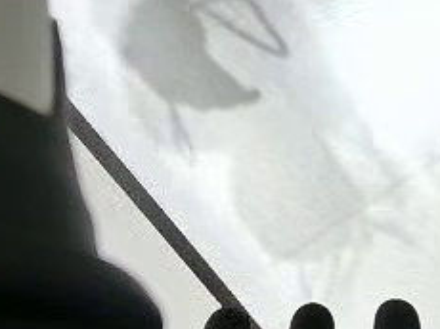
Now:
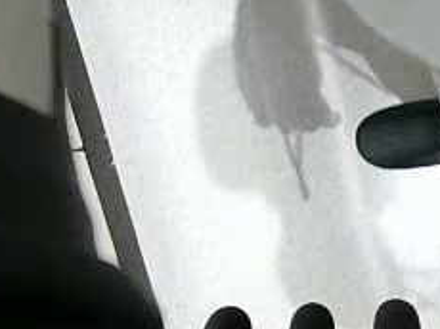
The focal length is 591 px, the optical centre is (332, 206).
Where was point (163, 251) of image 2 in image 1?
[148, 158]
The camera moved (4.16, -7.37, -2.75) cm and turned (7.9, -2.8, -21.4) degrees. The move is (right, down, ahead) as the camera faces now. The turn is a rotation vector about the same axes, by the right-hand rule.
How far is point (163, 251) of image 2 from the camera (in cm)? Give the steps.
Same point in image 1: (148, 158)
Lens distortion: small
With the camera's turn undone = (148, 158) rotated by (-7.9, 2.8, 21.4) degrees = (195, 181)
Parallax in y = 181 − 251 = -70 px
Pixels from centre = 181 − 206 = -25 px
Depth = (focal length × move down − pixels from centre × move ahead) / parallax = (591 × (-7.37) − (-25) × (-2.75)) / (-70) = (-4355.67 − 68.75) / (-70) = -4424.42 / (-70) = 63.2 cm
